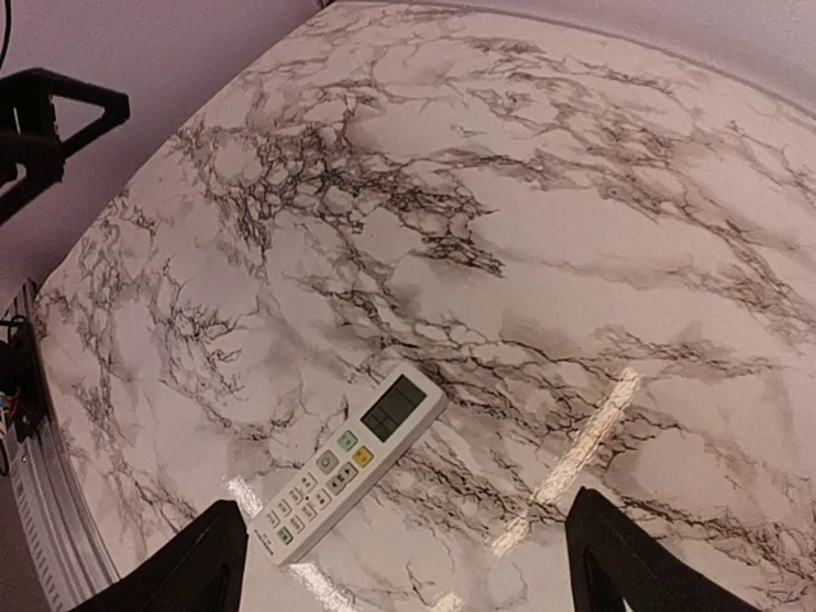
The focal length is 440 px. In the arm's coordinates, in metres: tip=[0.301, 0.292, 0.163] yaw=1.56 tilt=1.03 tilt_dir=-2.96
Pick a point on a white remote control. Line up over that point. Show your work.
White remote control: at (358, 453)
Going straight down, the gripper lands at: (487, 529)
Gap right in the picture ≈ -0.068 m
Gap up in the picture ≈ 0.045 m
Picture right, in the arm's axes = (cos(yaw), sin(yaw)) = (cos(1.56), sin(1.56)) = (0.011, 1.000)
Picture up, in the arm's axes = (-sin(yaw), cos(yaw)) = (-1.000, 0.011)
Move = gap right × picture right + gap up × picture up = -0.068 × (0.011, 1.000) + 0.045 × (-1.000, 0.011) = (-0.046, -0.068) m
Goal = tip + move = (0.301, 0.292) + (-0.046, -0.068) = (0.255, 0.224) m
Length of the move = √((-0.046)² + (-0.068)²) = 0.082 m
Already lined up (within 0.02 m)? 0.082 ≥ 0.02, so no
